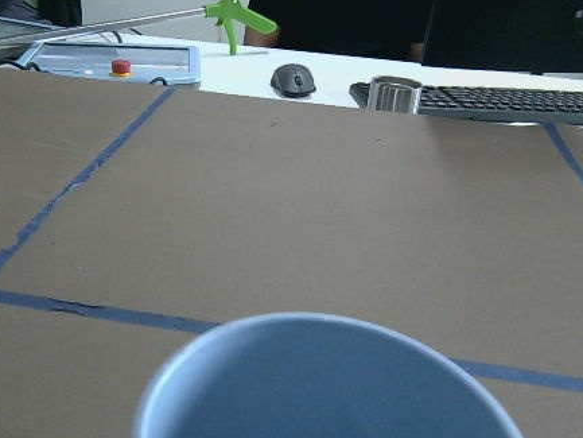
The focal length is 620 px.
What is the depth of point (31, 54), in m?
1.037
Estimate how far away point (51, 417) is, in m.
0.259
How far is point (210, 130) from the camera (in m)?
0.582
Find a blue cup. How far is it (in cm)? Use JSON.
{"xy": [283, 413], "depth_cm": 16.2}
